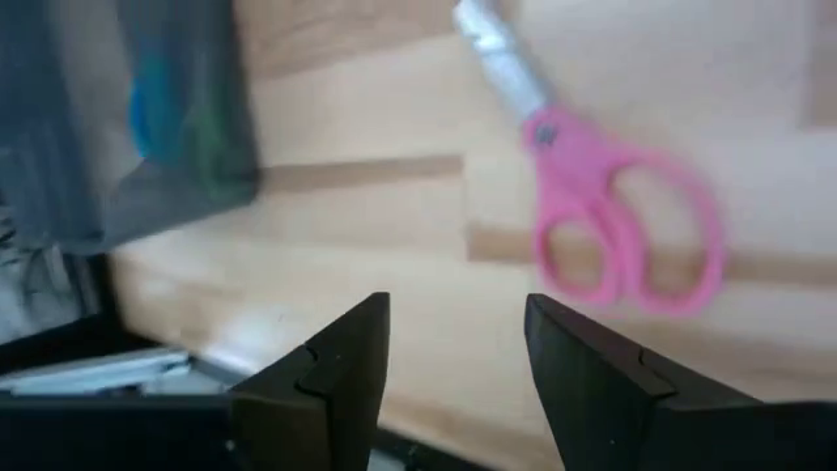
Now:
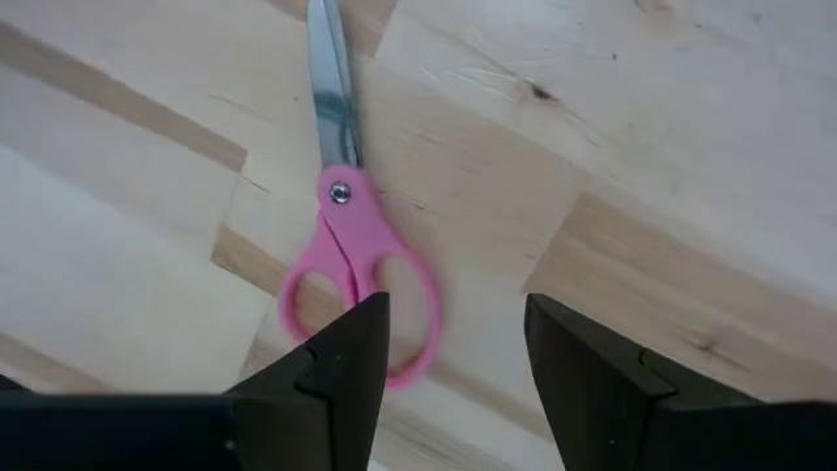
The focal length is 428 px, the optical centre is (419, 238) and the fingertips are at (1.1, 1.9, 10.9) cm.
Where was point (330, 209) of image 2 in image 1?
[543, 154]
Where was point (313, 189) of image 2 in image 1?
[522, 151]
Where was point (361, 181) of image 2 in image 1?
[560, 115]
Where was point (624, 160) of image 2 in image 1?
out of view
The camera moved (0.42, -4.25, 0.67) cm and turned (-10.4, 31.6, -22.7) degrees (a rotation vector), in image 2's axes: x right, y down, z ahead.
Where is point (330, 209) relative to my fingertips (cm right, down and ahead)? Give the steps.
In image 1: (543, 154)
Lens distortion: small
With the camera's turn undone = (543, 154) rotated by (10.4, -31.6, 22.7) degrees = (347, 82)
Shift in y = 82 - 209 = -127 px
Pixels from centre = 82 - 238 = -156 px
Depth = (focal length * move down - pixels from centre * move ahead) / shift = (428 * (-4.25) - (-156) * 0.67) / (-127) = (-1819 - (-104.52)) / (-127) = -1714.48 / (-127) = 13.5 cm
Right of the camera = (x - centre x) * depth / focal length = (330 - 419) * 13.5 / 428 = -2.8 cm
Down from the camera = (y - centre y) * depth / focal length = (209 - 238) * 13.5 / 428 = -0.9 cm
From the fingertips = (right, down, depth) - fingertips = (-2.8, -0.9, 13.5) - (1.1, 1.9, 10.9) = (-3.9, -2.8, 2.6) cm
Is that point where the fingertips would close? no
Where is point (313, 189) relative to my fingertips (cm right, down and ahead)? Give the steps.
In image 1: (522, 151)
Lens distortion: small
With the camera's turn undone = (522, 151) rotated by (10.4, -31.6, 22.7) degrees = (329, 68)
Shift in y = 68 - 189 = -121 px
Pixels from centre = 68 - 238 = -170 px
Depth = (focal length * move down - pixels from centre * move ahead) / shift = (428 * (-4.25) - (-170) * 0.67) / (-121) = (-1819 - (-113.9)) / (-121) = -1705.1 / (-121) = 14.1 cm
Right of the camera = (x - centre x) * depth / focal length = (313 - 419) * 14.1 / 428 = -3.5 cm
Down from the camera = (y - centre y) * depth / focal length = (189 - 238) * 14.1 / 428 = -1.6 cm
From the fingertips = (right, down, depth) - fingertips = (-3.5, -1.6, 14.1) - (1.1, 1.9, 10.9) = (-4.6, -3.5, 3.2) cm
Is that point where the fingertips would close? no
